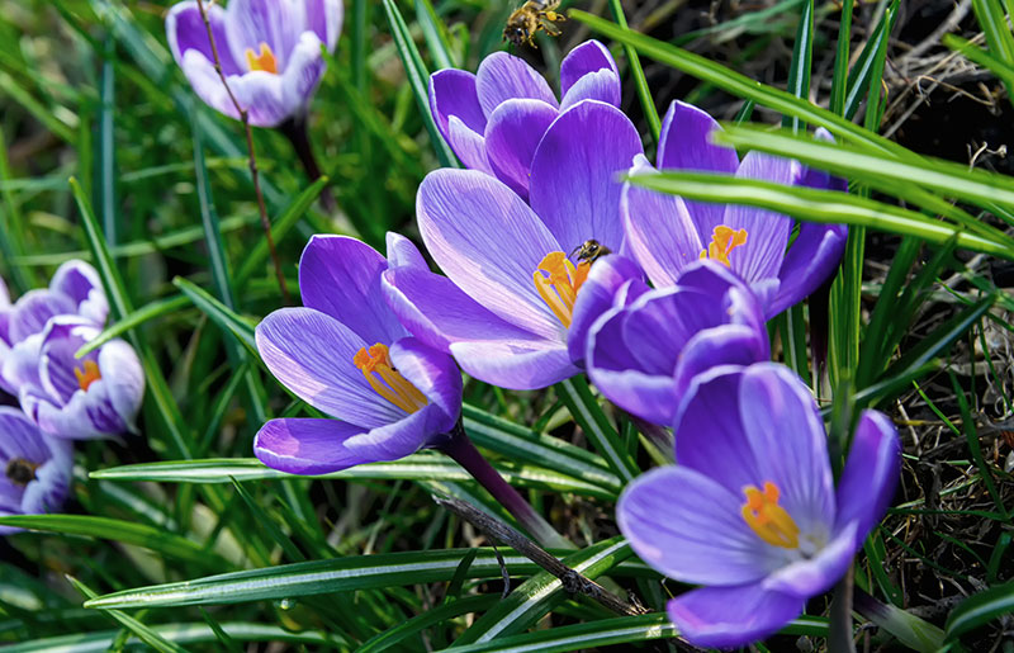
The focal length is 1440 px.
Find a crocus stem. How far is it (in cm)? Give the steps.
Position in the image: (501, 490)
Endpoints: (449, 434), (560, 548)
Apparent span = sqrt((560 - 449)^2 + (548 - 434)^2) = 159 px
True span: about 3.7 cm
Distance = focal length * true span / apparent span = 1440 * 3.7 / 159 = 33.5 cm
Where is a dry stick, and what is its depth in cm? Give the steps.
Position in the image: (540, 557)
Endpoints: (434, 496), (647, 613)
Apparent span = sqrt((647 - 434)^2 + (613 - 496)^2) = 243 px
True span: about 5.1 cm
Distance = focal length * true span / apparent span = 1440 * 5.1 / 243 = 30.2 cm
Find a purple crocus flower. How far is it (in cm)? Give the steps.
Position in the image: (521, 255)
Endpoints: (455, 356), (617, 110)
Apparent span = sqrt((617 - 455)^2 + (356 - 110)^2) = 295 px
True span: about 6.4 cm
Distance = focal length * true span / apparent span = 1440 * 6.4 / 295 = 31.2 cm
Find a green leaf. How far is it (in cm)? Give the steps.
Position in the image: (328, 578)
Endpoints: (85, 604), (648, 568)
Apparent span = sqrt((648 - 85)^2 + (604 - 568)^2) = 564 px
True span: about 12.7 cm
Distance = focal length * true span / apparent span = 1440 * 12.7 / 564 = 32.4 cm
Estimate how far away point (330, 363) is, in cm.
31.9
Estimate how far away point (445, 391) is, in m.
0.293
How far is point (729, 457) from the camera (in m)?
0.268
